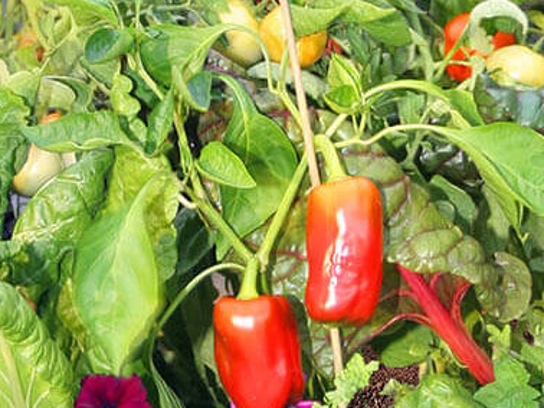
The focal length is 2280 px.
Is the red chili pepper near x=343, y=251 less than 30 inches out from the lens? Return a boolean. False
